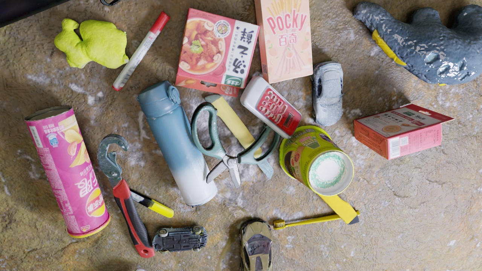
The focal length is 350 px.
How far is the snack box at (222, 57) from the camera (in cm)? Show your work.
Edge pixels: (225, 16), (210, 92)
Physical size across the line of sight ≈ 12.4 cm
Size in pixels = √((225 - 210)² + (92 - 16)²) = 77 px
Distance from the camera = focal length · physical size / size in pixels = 350 · 12.4 / 77 = 56.4 cm
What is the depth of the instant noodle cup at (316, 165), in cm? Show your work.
Edge pixels: (291, 137), (342, 191)
Physical size across the line of sight ≈ 13.3 cm
Size in pixels = √((342 - 291)² + (191 - 137)²) = 74 px
Distance from the camera = focal length · physical size / size in pixels = 350 · 13.3 / 74 = 62.9 cm
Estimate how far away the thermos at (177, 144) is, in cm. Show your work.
Edge pixels: (153, 85), (207, 202)
Physical size across the line of sight ≈ 21.9 cm
Size in pixels = √((207 - 153)² + (202 - 85)²) = 129 px
Distance from the camera = focal length · physical size / size in pixels = 350 · 21.9 / 129 = 59.4 cm
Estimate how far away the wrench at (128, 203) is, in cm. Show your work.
Edge pixels: (111, 134), (141, 256)
Physical size across the line of sight ≈ 22.8 cm
Size in pixels = √((141 - 111)² + (256 - 134)²) = 126 px
Distance from the camera = focal length · physical size / size in pixels = 350 · 22.8 / 126 = 63.3 cm
